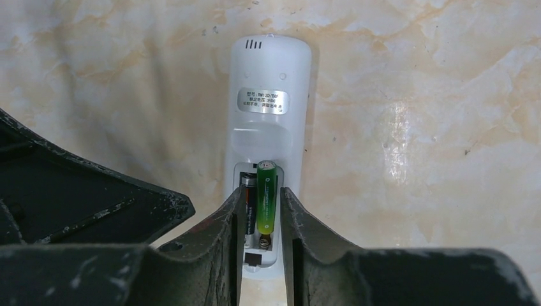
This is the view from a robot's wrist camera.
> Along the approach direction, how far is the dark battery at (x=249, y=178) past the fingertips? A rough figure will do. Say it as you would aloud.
one centimetre
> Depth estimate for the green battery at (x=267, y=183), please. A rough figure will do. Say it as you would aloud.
fourteen centimetres
